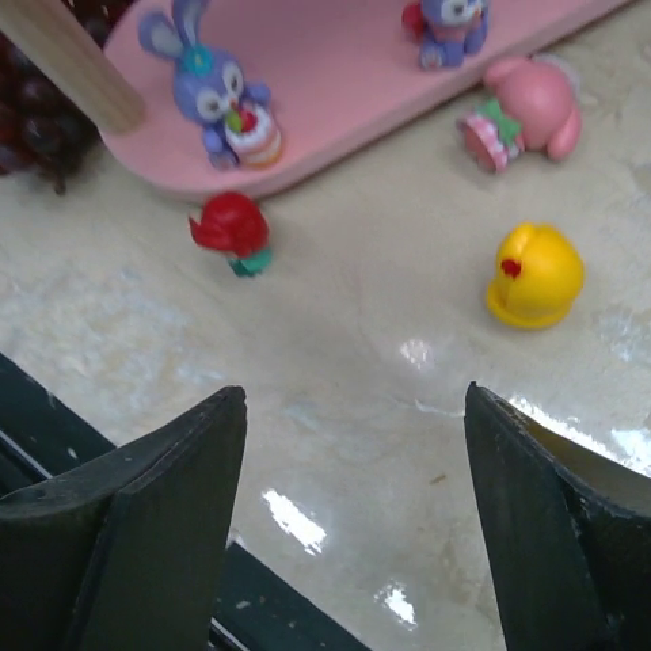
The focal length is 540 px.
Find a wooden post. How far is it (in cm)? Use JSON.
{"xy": [44, 27], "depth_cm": 23.9}
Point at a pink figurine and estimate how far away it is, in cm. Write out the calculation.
Position in the image: (529, 114)
Opposite edges: (460, 122), (577, 101)
Apparent size = √((577 − 460)² + (122 − 101)²) = 119 px
True size ≈ 5.9 cm
Depth = focal length × true size ÷ apparent size = 540 × 5.9 ÷ 119 = 26.8 cm
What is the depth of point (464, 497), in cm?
24.5
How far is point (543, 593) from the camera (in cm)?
8.7
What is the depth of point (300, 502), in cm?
25.9
